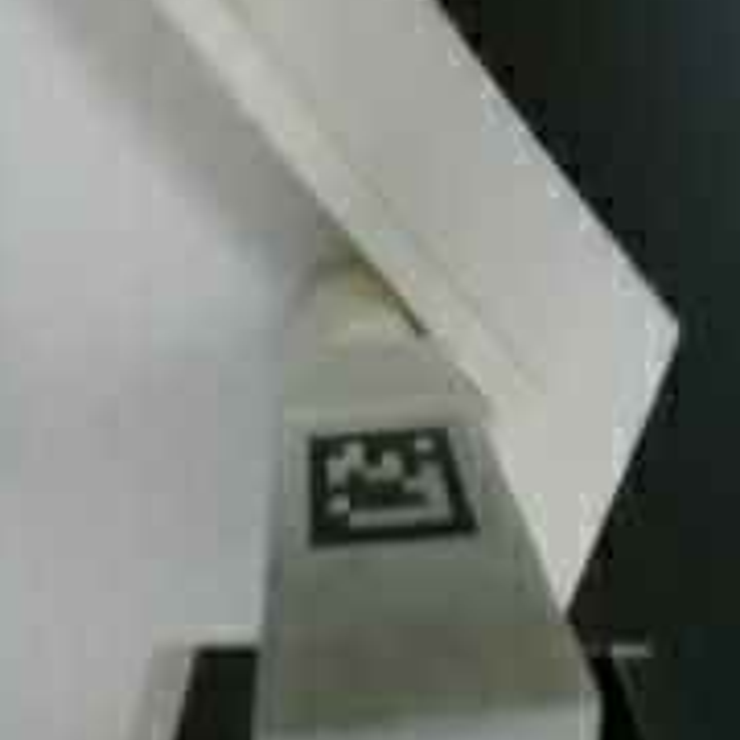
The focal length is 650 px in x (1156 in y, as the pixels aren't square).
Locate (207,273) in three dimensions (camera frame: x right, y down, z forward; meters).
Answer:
(-0.036, -0.012, 0.141)

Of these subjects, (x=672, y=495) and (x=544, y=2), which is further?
(x=672, y=495)

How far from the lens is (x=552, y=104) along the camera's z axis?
0.149 meters

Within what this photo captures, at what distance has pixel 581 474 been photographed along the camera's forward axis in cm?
13.2

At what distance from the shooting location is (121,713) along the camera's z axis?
0.153m

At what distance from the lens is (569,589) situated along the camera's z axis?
135 mm

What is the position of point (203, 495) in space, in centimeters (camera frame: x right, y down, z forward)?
(-3.8, 1.6, 14.8)

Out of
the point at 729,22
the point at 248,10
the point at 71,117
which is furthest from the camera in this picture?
the point at 729,22

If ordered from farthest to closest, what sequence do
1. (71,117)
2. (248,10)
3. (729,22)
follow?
(729,22)
(71,117)
(248,10)

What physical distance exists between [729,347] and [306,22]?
11.8cm

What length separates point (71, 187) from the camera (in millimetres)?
134

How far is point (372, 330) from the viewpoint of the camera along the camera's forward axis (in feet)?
0.418

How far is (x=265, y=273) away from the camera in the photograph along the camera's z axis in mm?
143

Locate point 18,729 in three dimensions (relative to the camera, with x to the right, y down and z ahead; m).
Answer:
(-0.081, 0.047, 0.150)

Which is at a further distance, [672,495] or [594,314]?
[672,495]

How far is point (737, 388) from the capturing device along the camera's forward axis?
168mm

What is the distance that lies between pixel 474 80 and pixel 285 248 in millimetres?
48

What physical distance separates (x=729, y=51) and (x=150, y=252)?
13.5 centimetres

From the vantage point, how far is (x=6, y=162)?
0.432ft

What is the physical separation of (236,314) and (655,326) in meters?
0.087

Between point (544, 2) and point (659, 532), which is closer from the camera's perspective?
point (544, 2)

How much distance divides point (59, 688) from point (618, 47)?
6.02 inches
